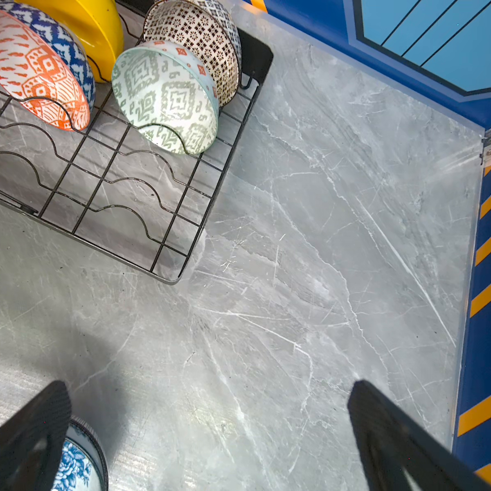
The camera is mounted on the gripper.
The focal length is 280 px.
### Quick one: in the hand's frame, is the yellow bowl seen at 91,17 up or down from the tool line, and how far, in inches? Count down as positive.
-5.7

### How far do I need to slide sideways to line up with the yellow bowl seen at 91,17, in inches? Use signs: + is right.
-4.5

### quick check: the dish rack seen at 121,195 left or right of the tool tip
left

